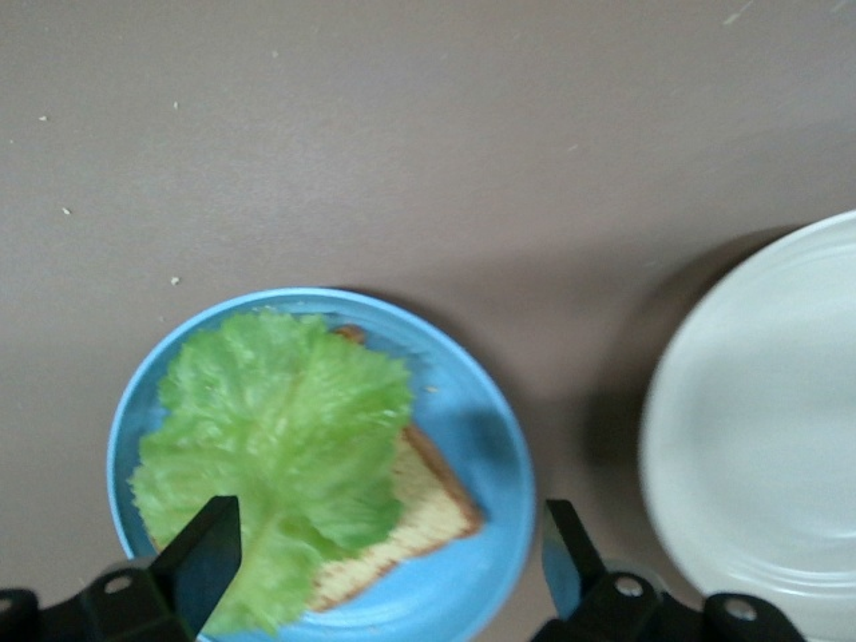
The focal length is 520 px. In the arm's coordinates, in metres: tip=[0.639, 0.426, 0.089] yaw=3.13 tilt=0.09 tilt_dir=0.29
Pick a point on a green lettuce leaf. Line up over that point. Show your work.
Green lettuce leaf: at (286, 417)
Going straight down, the gripper lands at: (423, 419)
Gap right in the picture ≈ -0.057 m
Gap up in the picture ≈ 0.010 m
Picture right, in the arm's axes = (cos(yaw), sin(yaw)) = (cos(3.13), sin(3.13)) = (-1.000, 0.012)
Picture up, in the arm's axes = (-sin(yaw), cos(yaw)) = (-0.012, -1.000)
Move = gap right × picture right + gap up × picture up = -0.057 × (-1.000, 0.012) + 0.010 × (-0.012, -1.000) = (0.057, -0.011) m
New position = tip + move = (0.639, 0.426) + (0.057, -0.011) = (0.696, 0.415) m
Distance to move = √(0.057² + (-0.011)²) = 0.058 m
Lined up before moving (within 0.02 m)? 0.058 ≥ 0.02, so no
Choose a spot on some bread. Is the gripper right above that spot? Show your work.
Bread: at (442, 514)
Going straight down, the gripper lands at: (423, 419)
Gap right in the picture ≈ 0.009 m
Gap up in the picture ≈ -0.042 m
Picture right, in the arm's axes = (cos(yaw), sin(yaw)) = (cos(3.13), sin(3.13)) = (-1.000, 0.012)
Picture up, in the arm's axes = (-sin(yaw), cos(yaw)) = (-0.012, -1.000)
Move = gap right × picture right + gap up × picture up = 0.009 × (-1.000, 0.012) + (-0.042) × (-0.012, -1.000) = (-0.008, 0.042) m
New position = tip + move = (0.639, 0.426) + (-0.008, 0.042) = (0.631, 0.468) m
Distance to move = √((-0.008)² + 0.042²) = 0.043 m
Lined up (within 0.02 m)? 0.043 ≥ 0.02, so no
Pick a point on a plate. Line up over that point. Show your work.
Plate: at (442, 595)
Going straight down, the gripper lands at: (423, 419)
Gap right in the picture ≈ 0.009 m
Gap up in the picture ≈ -0.091 m
Picture right, in the arm's axes = (cos(yaw), sin(yaw)) = (cos(3.13), sin(3.13)) = (-1.000, 0.012)
Picture up, in the arm's axes = (-sin(yaw), cos(yaw)) = (-0.012, -1.000)
Move = gap right × picture right + gap up × picture up = 0.009 × (-1.000, 0.012) + (-0.091) × (-0.012, -1.000) = (-0.008, 0.091) m
New position = tip + move = (0.639, 0.426) + (-0.008, 0.091) = (0.631, 0.517) m
Distance to move = √((-0.008)² + 0.091²) = 0.091 m
Lined up before moving (within 0.02 m)? 0.091 ≥ 0.02, so no
